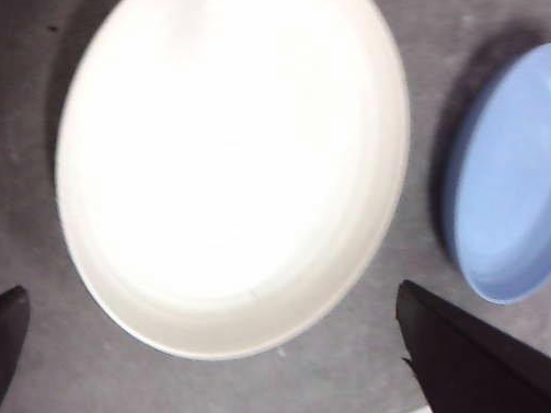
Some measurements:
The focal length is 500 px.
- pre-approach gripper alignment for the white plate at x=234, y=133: right: 0.009 meters; up: 0.002 meters
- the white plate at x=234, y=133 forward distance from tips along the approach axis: 0.149 meters
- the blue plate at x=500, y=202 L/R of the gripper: right
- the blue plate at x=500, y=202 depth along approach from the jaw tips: 0.252 meters
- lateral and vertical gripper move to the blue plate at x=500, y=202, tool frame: right: 0.220 meters; down: 0.082 meters
